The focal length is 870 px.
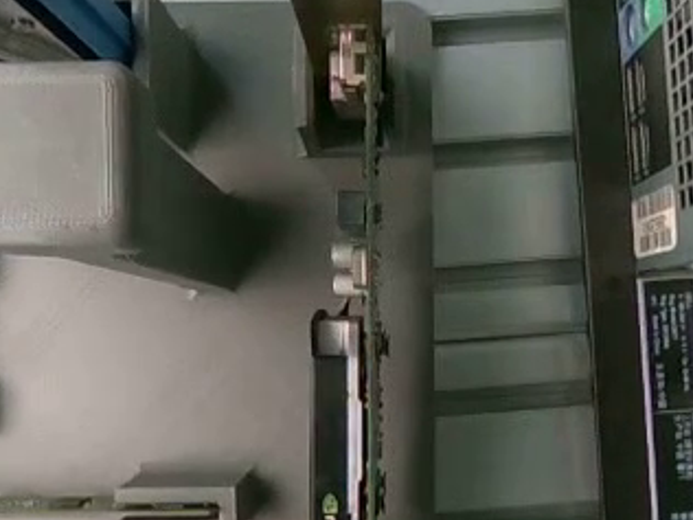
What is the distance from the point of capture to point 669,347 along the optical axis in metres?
0.256

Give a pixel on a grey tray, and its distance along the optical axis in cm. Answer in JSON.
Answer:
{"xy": [150, 371], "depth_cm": 27.7}

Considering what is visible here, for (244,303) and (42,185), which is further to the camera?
(244,303)

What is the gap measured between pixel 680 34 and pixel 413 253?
0.336 feet

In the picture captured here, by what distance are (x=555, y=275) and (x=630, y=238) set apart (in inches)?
1.11

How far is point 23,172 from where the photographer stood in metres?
0.139

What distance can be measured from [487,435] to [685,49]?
0.131 m

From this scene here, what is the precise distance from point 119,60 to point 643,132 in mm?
146

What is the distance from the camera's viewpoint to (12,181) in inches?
5.49

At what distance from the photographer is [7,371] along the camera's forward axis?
0.915 feet

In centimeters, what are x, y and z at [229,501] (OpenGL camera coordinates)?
(-3.4, -7.0, -24.8)

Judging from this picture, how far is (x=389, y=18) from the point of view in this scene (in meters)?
0.281

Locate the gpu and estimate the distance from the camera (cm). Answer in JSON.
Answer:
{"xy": [349, 450], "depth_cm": 19.7}

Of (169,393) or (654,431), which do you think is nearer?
(654,431)

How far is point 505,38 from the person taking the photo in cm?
28.4

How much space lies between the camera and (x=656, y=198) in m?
0.237

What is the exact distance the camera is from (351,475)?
0.196m

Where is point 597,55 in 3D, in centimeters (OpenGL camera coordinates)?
(7.6, 6.2, -26.4)

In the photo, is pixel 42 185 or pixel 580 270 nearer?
pixel 42 185
